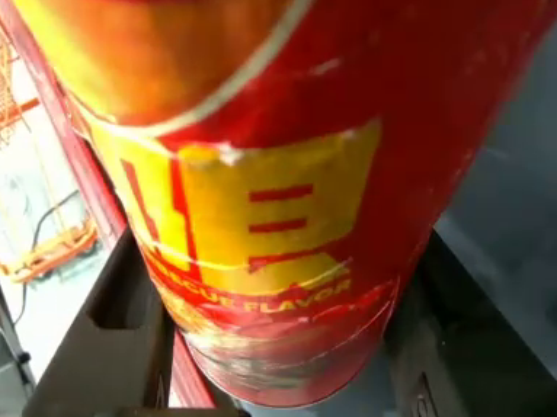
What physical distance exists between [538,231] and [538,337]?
0.175 ft

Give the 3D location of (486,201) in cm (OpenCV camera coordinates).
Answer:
(10.6, -0.4, 25.2)

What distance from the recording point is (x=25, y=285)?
1.287m

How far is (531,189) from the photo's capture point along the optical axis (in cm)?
25.3

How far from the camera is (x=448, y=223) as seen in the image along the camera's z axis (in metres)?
0.251

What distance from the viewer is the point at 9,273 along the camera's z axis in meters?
1.299

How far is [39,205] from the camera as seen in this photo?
1.327m

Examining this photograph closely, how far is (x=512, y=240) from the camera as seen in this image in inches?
9.43

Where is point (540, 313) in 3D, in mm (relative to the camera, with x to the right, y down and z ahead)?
(115, 46, 220)

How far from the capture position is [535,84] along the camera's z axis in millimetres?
288

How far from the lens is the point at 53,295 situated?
126.2cm

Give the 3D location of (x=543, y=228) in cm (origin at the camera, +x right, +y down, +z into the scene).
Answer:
(12.8, 1.0, 24.1)

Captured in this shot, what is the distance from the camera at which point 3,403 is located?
38.2 cm

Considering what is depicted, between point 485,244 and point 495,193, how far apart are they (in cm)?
3.1
